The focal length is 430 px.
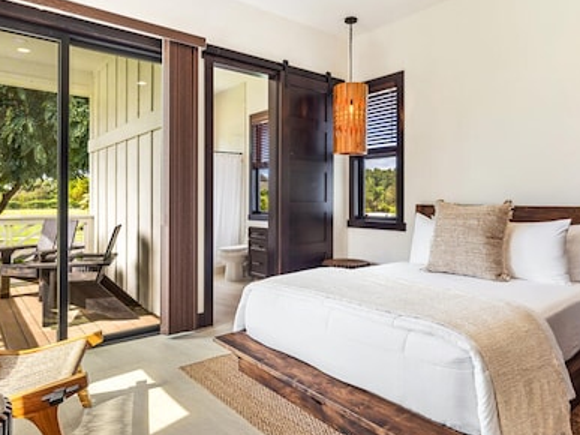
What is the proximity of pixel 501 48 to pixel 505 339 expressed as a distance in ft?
9.39

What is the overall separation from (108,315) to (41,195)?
4.18 ft

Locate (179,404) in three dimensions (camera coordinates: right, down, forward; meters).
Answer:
(-0.63, 1.06, 2.47)

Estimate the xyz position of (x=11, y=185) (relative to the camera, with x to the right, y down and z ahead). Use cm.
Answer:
(-234, -27, 359)

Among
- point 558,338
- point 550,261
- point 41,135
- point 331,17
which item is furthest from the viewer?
point 331,17

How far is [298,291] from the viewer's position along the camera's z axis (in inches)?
98.7

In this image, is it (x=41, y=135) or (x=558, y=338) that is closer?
(x=558, y=338)

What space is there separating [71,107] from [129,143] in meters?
1.15

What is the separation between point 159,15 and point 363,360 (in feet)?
10.3

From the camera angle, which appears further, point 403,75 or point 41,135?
point 403,75

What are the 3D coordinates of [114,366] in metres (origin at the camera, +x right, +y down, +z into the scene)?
(-1.22, 1.04, 3.01)

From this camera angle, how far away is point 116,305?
4369 millimetres

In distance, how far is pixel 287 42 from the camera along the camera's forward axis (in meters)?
4.45

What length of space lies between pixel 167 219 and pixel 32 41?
1745 millimetres

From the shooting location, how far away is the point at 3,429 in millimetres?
1274

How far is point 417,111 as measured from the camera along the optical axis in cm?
435

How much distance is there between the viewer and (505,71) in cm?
367

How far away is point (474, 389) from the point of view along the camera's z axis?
166 centimetres

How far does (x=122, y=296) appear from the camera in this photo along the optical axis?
4520mm

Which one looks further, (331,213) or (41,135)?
(331,213)

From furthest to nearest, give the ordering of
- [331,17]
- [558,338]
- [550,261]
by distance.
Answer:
[331,17]
[550,261]
[558,338]

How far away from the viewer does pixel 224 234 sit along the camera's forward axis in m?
6.85

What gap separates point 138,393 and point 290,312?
1.05 m
